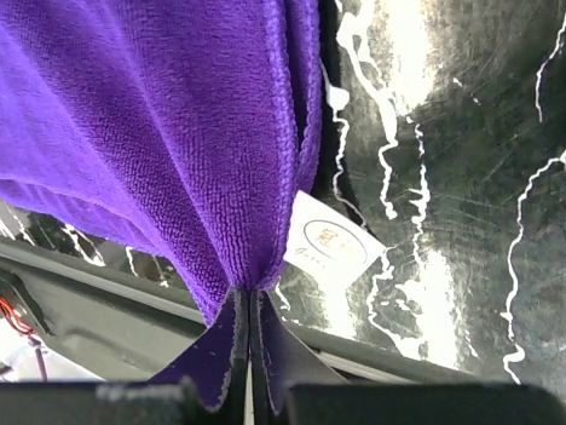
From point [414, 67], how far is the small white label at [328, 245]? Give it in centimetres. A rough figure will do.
7 cm
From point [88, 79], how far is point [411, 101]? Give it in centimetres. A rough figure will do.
11 cm
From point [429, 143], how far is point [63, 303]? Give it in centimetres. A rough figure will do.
35 cm
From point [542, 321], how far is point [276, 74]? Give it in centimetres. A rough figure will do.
10 cm
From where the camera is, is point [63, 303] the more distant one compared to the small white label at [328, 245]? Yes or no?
yes
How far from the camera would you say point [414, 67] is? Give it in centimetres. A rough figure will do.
12 cm
